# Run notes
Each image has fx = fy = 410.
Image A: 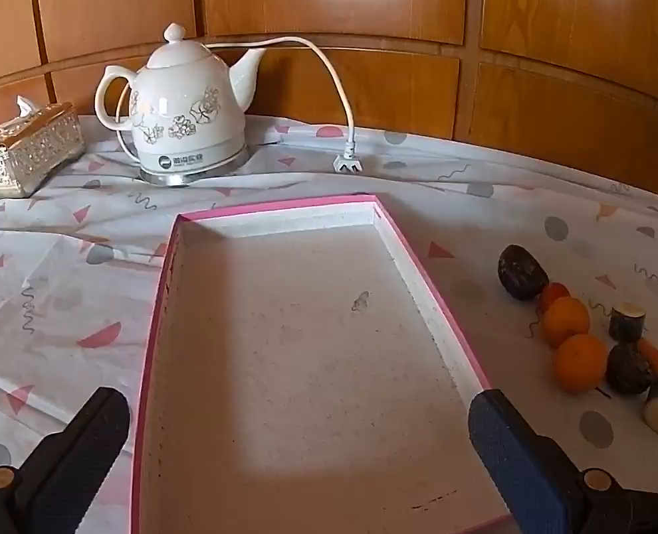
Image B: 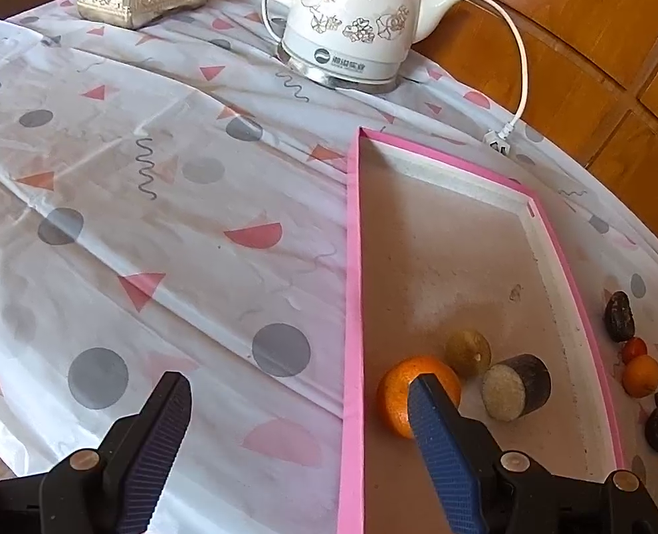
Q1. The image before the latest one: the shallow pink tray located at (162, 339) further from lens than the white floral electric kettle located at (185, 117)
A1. No.

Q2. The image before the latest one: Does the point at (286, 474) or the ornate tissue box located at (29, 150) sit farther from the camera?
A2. The ornate tissue box located at (29, 150).

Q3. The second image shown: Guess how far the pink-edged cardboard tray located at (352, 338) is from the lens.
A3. 19.2 centimeters.

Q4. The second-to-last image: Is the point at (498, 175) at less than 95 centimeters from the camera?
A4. Yes.

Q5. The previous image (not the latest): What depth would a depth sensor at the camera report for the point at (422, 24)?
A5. 44.4 centimeters.

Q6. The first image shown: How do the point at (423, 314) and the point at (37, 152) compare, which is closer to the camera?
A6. The point at (423, 314).

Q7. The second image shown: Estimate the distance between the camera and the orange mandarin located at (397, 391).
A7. 17.7 centimeters.

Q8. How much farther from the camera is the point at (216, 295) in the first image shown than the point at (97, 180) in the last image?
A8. 6.7 centimeters.

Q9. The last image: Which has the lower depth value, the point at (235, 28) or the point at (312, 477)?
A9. The point at (312, 477).

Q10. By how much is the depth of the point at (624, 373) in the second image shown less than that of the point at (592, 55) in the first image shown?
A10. 10.5 centimeters.

